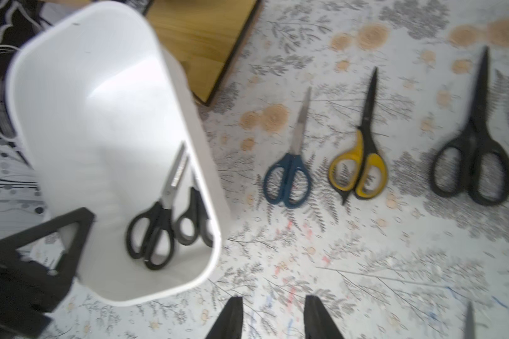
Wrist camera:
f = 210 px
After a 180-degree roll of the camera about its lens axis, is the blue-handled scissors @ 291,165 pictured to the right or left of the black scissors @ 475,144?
right

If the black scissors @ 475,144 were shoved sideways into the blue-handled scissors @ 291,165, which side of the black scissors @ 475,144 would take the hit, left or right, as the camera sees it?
left

